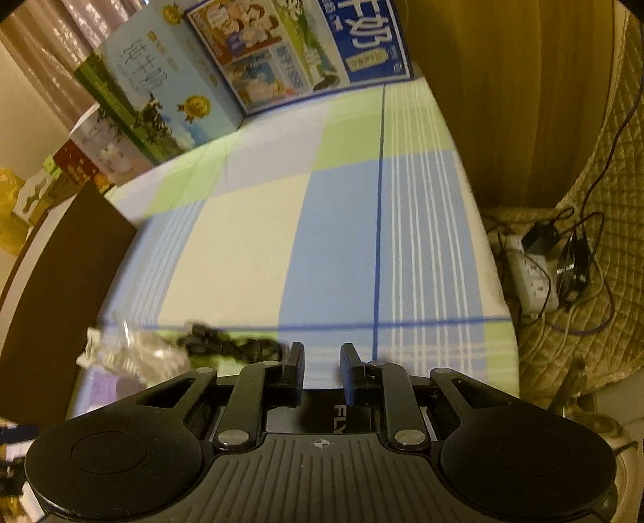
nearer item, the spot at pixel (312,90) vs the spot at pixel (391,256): spot at pixel (391,256)
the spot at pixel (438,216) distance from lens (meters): 0.226
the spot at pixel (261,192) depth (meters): 0.319
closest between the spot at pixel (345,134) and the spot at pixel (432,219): spot at pixel (432,219)
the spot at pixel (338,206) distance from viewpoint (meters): 0.267
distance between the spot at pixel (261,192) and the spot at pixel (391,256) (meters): 0.172
